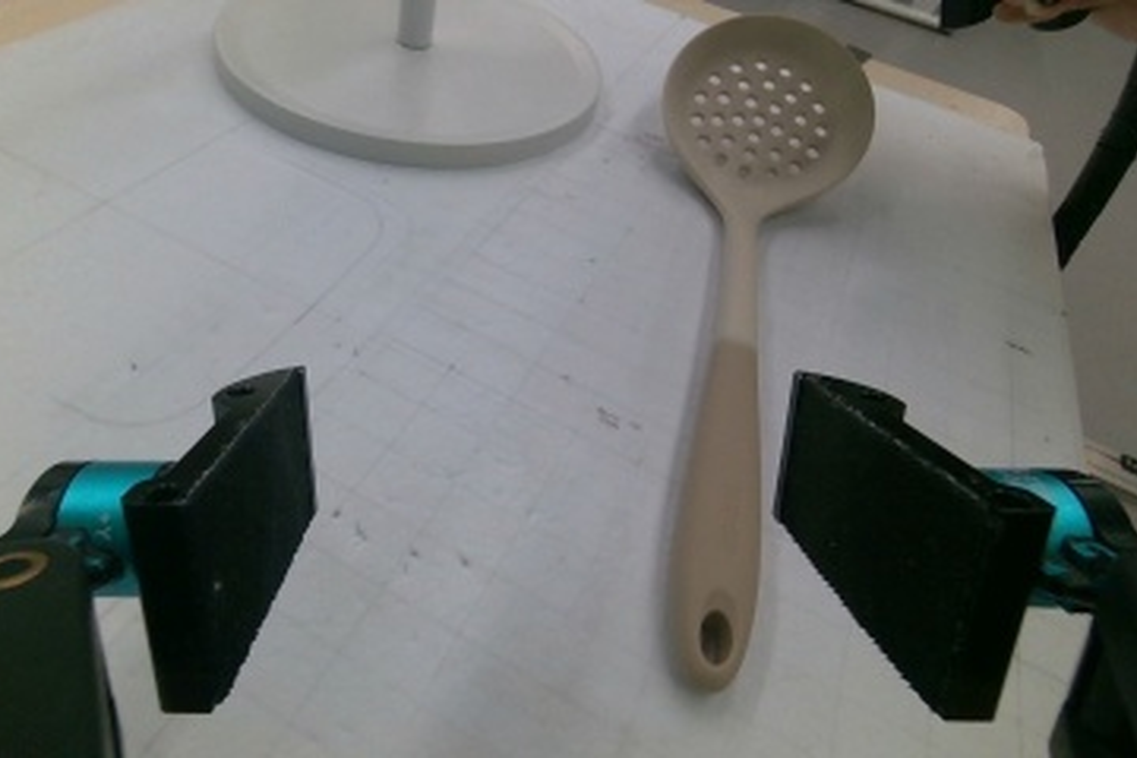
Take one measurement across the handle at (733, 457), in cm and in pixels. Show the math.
Actual size ~ 2.1 cm
Endpoints: (690, 457), (759, 457)
Size in pixels = 759 - 690 = 69 px
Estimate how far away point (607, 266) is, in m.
0.288
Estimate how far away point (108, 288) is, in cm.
24.0
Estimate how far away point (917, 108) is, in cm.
44.6
